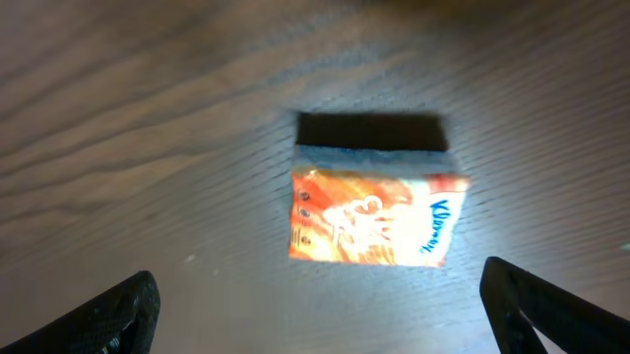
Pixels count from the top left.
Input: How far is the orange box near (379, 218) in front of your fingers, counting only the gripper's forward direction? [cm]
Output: roughly 4.7 centimetres
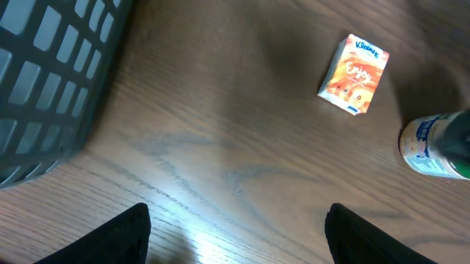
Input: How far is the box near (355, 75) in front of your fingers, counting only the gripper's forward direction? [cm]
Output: roughly 18.0 centimetres
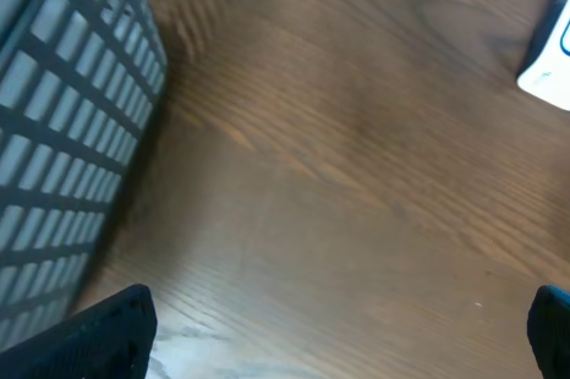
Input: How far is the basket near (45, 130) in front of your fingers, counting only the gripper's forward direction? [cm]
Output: roughly 13.5 centimetres
